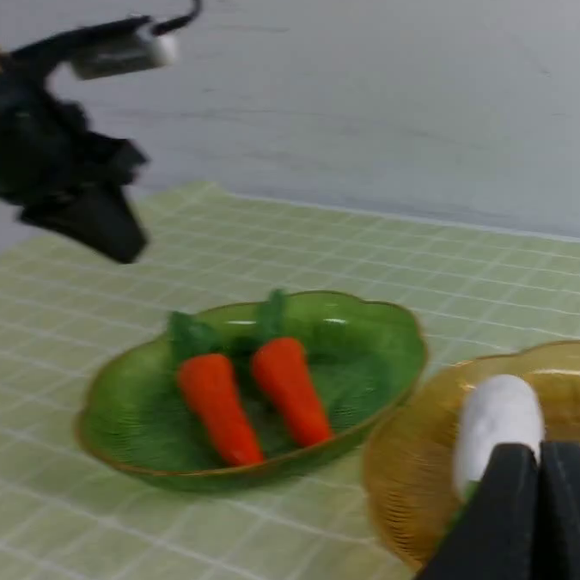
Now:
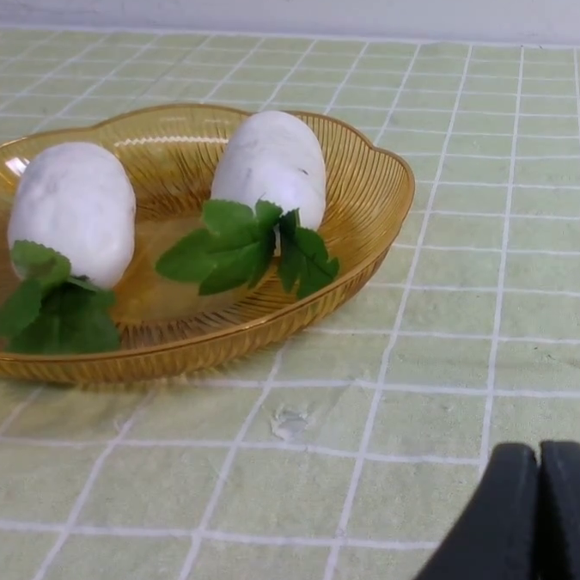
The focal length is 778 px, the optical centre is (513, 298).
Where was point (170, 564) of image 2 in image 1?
out of view
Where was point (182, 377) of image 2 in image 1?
out of view
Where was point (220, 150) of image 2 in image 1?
out of view
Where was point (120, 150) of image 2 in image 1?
[534, 378]
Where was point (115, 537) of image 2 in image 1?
out of view
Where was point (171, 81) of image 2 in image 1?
[568, 292]
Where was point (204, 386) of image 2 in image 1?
out of view
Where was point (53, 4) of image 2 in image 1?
[485, 211]
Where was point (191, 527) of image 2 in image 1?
out of view
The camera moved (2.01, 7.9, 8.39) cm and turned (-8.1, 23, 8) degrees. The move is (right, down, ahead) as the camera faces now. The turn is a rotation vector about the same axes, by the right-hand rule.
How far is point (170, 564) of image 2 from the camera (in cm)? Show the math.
Same point in image 1: out of view, so can't triangulate
Estimated depth ~ 27.0 cm
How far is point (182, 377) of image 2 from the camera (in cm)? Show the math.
Same point in image 1: out of view, so can't triangulate
Estimated depth ~ 34.5 cm
